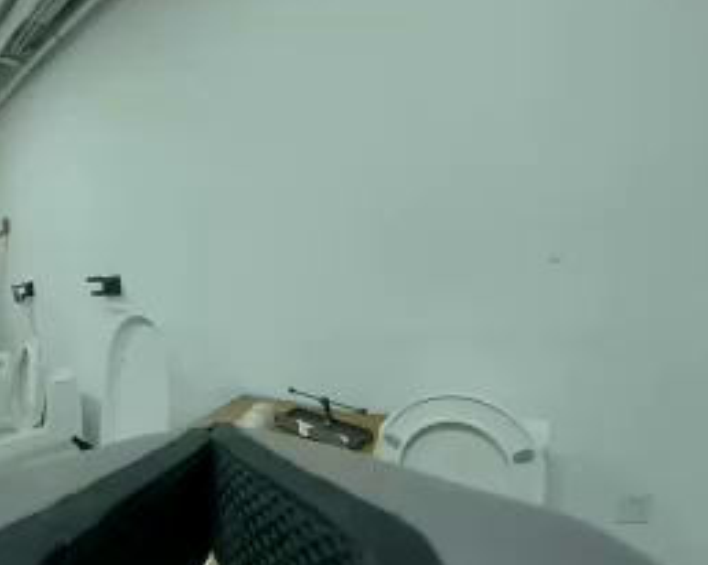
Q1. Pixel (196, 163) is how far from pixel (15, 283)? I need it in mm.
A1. roughly 2185 mm

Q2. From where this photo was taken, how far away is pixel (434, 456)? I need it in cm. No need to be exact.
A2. roughly 94 cm

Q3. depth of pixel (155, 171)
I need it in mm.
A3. roughly 1537 mm

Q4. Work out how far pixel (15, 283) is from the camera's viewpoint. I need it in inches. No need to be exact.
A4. roughly 94 in

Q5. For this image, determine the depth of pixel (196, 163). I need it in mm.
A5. roughly 1430 mm

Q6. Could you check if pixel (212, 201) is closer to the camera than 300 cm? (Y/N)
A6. Y

